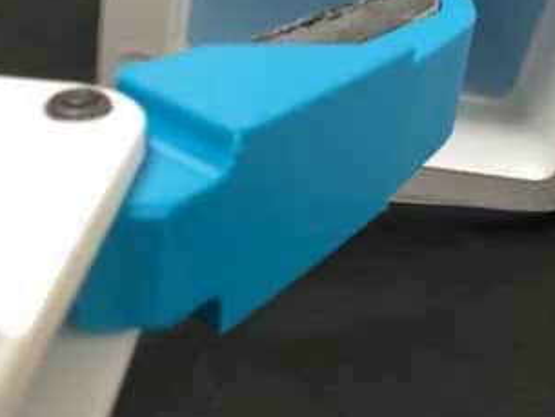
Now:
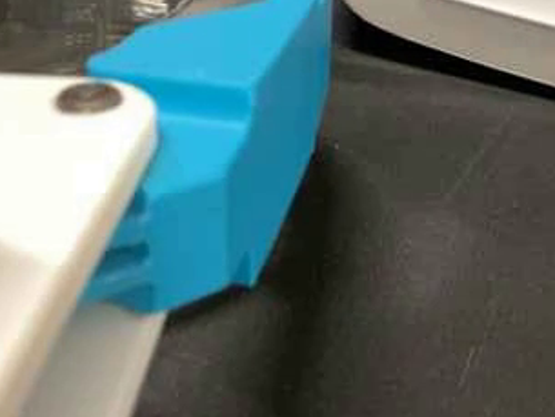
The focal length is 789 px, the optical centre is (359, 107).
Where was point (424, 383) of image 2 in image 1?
[158, 381]
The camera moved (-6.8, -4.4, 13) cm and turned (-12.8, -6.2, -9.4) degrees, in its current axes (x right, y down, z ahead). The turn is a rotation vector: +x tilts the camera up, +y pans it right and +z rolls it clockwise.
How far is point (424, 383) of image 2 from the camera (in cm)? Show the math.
In image 1: (158, 381)
Lens distortion: small
With the camera's turn undone = (158, 381) rotated by (12.8, 6.2, 9.4) degrees = (229, 165)
Parallax in y = 165 − 383 = -218 px
Pixels from centre = 165 − 107 = 58 px
Depth = (focal length × move down − pixels from centre × move ahead) ÷ parallax = (789 × (-4.4) − 58 × 13) ÷ (-218) = (-3471.6 − 754) ÷ (-218) = -4225.6 ÷ (-218) = 19.4 cm
